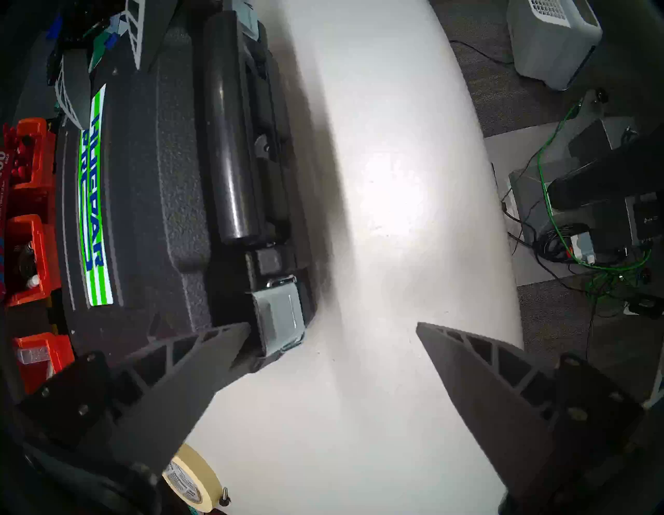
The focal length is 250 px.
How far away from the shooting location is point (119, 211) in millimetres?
122

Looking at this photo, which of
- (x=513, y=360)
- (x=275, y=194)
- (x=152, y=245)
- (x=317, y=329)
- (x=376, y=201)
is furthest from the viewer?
(x=317, y=329)

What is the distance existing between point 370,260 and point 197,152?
0.434 ft

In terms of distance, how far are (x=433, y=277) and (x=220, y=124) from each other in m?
0.16

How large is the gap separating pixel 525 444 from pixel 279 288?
0.396ft

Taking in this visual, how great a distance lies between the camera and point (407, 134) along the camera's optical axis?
17.4 centimetres

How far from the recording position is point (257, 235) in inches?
4.59

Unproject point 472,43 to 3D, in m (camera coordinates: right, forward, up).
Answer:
(0.584, 0.853, 0.891)

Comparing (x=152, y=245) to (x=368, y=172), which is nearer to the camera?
(x=152, y=245)

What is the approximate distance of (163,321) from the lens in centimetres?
11.2

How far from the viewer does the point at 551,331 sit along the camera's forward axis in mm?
813

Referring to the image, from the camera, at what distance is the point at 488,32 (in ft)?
2.69

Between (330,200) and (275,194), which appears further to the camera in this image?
(330,200)

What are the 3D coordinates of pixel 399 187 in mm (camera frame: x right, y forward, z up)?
(50, 179, 52)

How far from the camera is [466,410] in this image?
0.07m

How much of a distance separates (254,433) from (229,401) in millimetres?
43

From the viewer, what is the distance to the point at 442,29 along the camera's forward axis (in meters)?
0.16

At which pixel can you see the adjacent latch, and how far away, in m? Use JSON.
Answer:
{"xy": [281, 316], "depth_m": 0.137}
